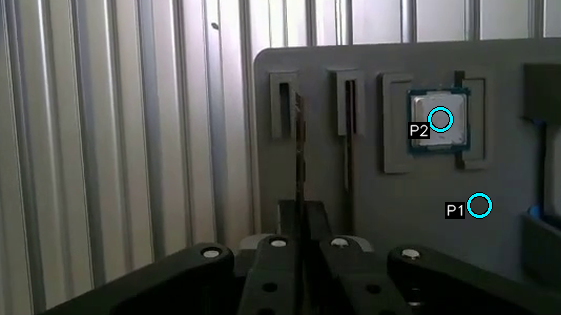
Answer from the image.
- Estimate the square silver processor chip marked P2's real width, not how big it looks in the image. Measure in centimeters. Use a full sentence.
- For the square silver processor chip marked P2, the width is 3 centimetres.
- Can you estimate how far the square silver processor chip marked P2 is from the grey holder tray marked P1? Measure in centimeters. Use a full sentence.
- The grey holder tray marked P1 and the square silver processor chip marked P2 are 6 centimetres apart.
